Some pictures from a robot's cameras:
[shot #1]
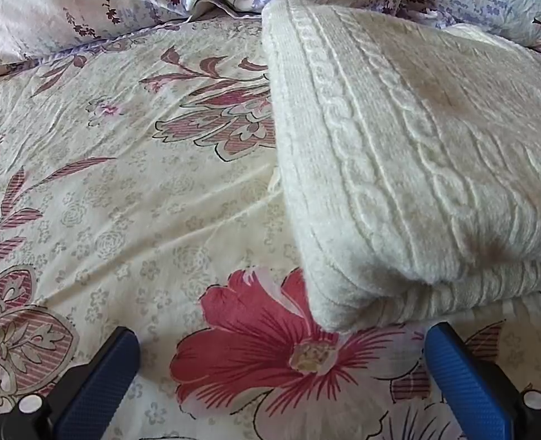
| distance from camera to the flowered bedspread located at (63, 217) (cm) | 14 |
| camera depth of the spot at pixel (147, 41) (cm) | 27 |
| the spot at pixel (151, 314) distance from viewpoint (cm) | 12 |
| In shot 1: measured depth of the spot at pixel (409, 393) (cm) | 9 |
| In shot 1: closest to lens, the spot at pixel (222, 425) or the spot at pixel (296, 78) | spot at pixel (222, 425) |
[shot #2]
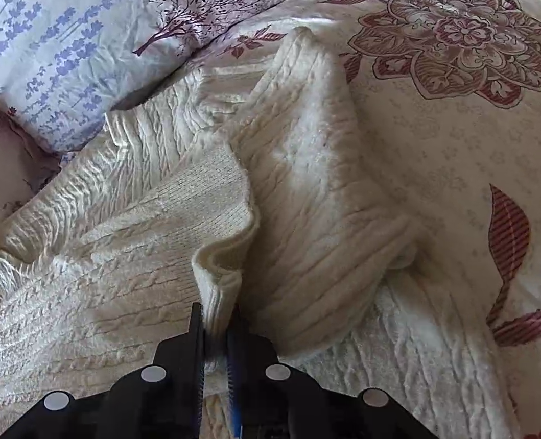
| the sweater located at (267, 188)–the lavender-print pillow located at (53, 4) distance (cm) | 20 |
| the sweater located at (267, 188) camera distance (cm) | 13 |
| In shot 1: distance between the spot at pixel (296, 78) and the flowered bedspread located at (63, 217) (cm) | 12 |
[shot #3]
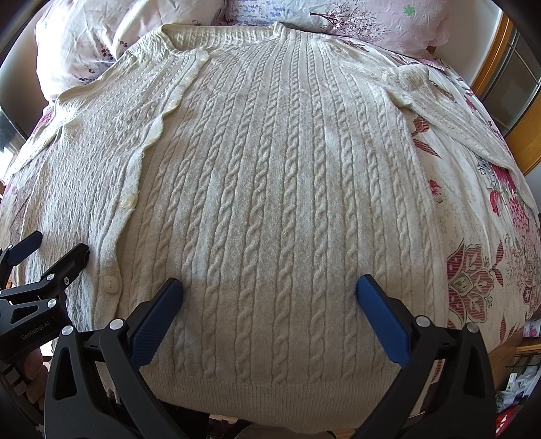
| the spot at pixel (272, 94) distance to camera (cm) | 14 |
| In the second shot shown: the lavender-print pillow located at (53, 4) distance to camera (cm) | 14 |
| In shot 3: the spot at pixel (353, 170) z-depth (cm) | 10 |
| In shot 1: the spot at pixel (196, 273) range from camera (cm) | 12 |
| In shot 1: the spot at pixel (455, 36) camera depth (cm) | 16 |
